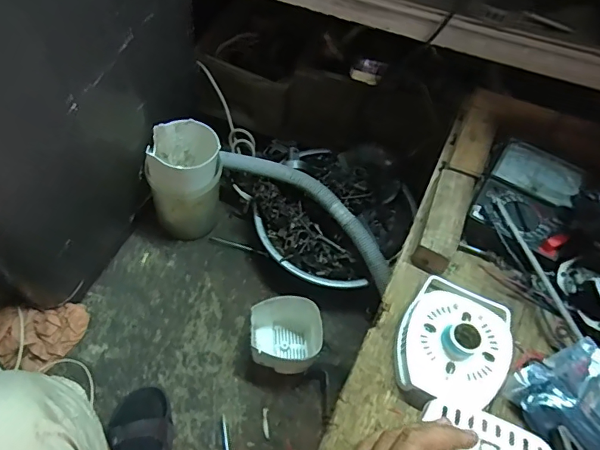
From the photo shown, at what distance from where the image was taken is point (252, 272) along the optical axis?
2.996 feet

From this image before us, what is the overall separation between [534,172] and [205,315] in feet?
1.852

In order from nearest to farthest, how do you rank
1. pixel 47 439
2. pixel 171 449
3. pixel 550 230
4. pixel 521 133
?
pixel 47 439, pixel 550 230, pixel 521 133, pixel 171 449

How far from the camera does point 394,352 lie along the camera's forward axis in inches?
20.90

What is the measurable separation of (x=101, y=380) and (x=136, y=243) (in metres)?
0.269

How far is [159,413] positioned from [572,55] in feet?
2.601

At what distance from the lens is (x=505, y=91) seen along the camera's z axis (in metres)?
0.889

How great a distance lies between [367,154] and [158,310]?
494 millimetres

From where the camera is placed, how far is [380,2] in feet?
2.303

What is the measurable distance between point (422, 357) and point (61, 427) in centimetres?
34.4

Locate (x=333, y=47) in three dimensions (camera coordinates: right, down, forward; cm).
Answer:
(5.9, -33.7, 89.1)

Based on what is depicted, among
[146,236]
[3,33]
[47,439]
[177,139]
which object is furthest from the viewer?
[146,236]

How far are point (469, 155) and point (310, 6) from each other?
1.109ft

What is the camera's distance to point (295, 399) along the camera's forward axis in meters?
0.823

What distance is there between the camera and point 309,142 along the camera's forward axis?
99.4 cm

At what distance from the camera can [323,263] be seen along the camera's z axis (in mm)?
861

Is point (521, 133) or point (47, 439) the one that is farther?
point (521, 133)

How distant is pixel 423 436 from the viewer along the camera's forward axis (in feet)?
1.092

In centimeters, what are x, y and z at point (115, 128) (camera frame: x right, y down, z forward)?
(-30.6, -15.9, 72.2)

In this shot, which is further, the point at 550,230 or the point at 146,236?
the point at 146,236

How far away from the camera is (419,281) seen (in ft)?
1.899

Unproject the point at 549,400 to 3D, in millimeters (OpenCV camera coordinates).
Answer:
(233, 168, 507)

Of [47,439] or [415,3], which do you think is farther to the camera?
[415,3]
